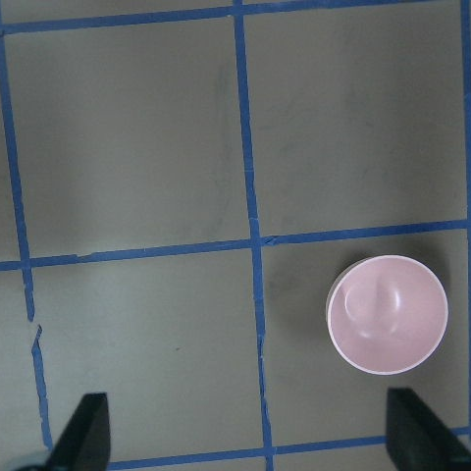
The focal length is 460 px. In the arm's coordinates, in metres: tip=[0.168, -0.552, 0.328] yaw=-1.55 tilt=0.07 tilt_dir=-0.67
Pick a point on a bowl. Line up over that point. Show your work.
Bowl: at (387, 301)
Where the gripper would land: (211, 275)
Offset right in the image ~ 0.191 m
Offset up in the image ~ -0.034 m
Image right, in the arm's axes = (cos(yaw), sin(yaw)) = (cos(-1.55), sin(-1.55)) = (0.021, -1.000)
Image up, in the arm's axes = (-sin(yaw), cos(yaw)) = (1.000, 0.021)
Move = offset right * image right + offset up * image up = 0.191 * (0.021, -1.000) + (-0.034) * (1.000, 0.021) = (-0.030, -0.192) m
New position = tip + move = (0.168, -0.552) + (-0.030, -0.192) = (0.138, -0.744) m
Length of the move = sqrt((-0.030)**2 + (-0.192)**2) = 0.194 m
Lined up before moving (within 0.02 m)? 0.194 >= 0.02, so no
